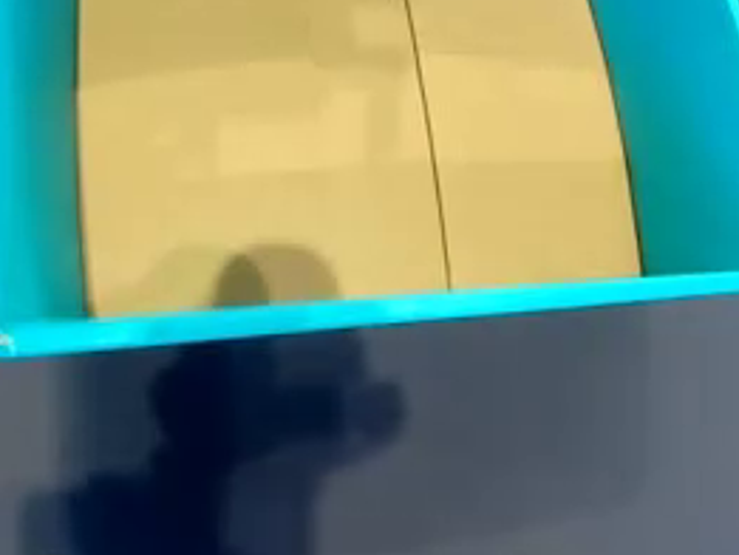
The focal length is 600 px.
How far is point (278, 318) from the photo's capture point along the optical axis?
0.20 meters

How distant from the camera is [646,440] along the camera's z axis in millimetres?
386

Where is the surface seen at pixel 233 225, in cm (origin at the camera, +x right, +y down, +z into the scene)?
(-7.6, -3.0, 33.4)

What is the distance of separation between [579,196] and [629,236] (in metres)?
0.05

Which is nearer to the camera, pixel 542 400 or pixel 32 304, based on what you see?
pixel 32 304

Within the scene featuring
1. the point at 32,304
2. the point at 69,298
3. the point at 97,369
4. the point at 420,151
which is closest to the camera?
the point at 32,304

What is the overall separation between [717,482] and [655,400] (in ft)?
0.34

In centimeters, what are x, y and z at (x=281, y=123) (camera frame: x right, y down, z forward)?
(-5.0, -9.2, 34.3)

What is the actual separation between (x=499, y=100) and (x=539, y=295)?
0.20 metres

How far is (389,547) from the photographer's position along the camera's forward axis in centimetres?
34.5

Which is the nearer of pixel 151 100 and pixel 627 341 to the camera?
pixel 151 100

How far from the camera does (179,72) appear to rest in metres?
0.33

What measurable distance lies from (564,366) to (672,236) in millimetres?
111

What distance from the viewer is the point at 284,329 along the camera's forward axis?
0.20 metres

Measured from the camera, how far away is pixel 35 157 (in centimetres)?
24.3

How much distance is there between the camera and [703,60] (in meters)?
0.30

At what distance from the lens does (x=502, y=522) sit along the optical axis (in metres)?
0.36

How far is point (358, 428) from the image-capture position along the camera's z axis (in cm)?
34.5

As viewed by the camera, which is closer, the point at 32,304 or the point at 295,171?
the point at 32,304

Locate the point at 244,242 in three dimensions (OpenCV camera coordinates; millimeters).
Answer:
(-70, -21, 334)

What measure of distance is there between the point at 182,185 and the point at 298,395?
0.14 m

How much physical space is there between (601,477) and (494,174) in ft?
0.71

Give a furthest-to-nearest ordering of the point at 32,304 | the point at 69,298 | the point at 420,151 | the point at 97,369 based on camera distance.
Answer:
the point at 420,151 → the point at 97,369 → the point at 69,298 → the point at 32,304
